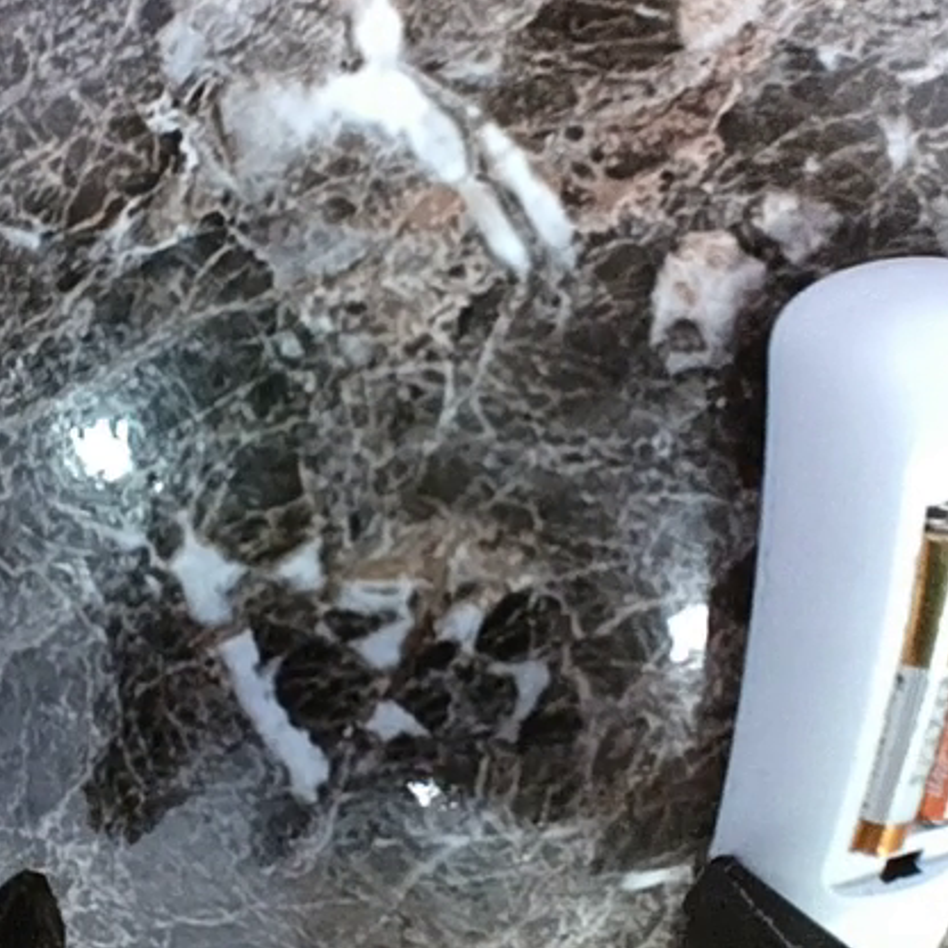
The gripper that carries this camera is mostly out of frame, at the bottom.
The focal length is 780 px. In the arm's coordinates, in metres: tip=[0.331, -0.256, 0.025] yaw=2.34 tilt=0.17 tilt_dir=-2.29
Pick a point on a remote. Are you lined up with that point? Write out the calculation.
Remote: pixel (857, 456)
Going straight down, the gripper lands at: (378, 867)
Error right in the image ≈ 0.050 m
Error up in the image ≈ 0.062 m
Image right, in the arm's axes = (cos(yaw), sin(yaw)) = (cos(2.34), sin(2.34)) = (-0.696, 0.718)
Image up, in the arm's axes = (-sin(yaw), cos(yaw)) = (-0.718, -0.696)
Move = error right * image right + error up * image up = 0.050 * (-0.696, 0.718) + 0.062 * (-0.718, -0.696) = (-0.079, -0.007) m
Target = tip + move = (0.331, -0.256) + (-0.079, -0.007) = (0.252, -0.263) m
Distance to move = sqrt((-0.079)^2 + (-0.007)^2) = 0.079 m
Lined up (within 0.02 m)? 0.079 >= 0.02, so no
